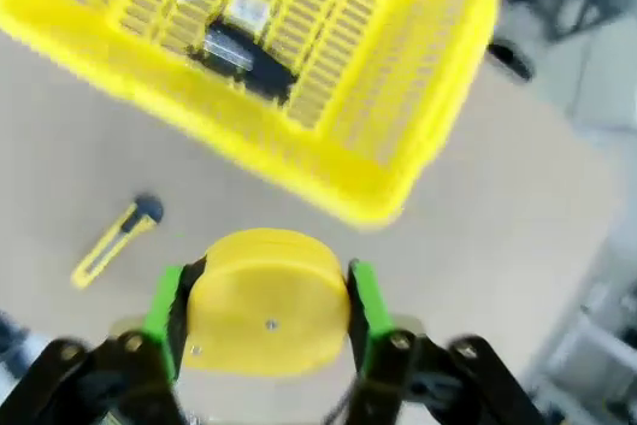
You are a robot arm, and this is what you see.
<question>Next: the stapler or the tape measure, which is closer to the camera? Reply in plain English.</question>
<answer>The nearer one is the tape measure.</answer>
<question>I need the width of the tape measure. Reply in plain English.</question>
<answer>Just about 4.8 cm.</answer>
<question>Depth of the basket from the viewer? Reply in plain English.</question>
<answer>31.9 cm from the camera.</answer>
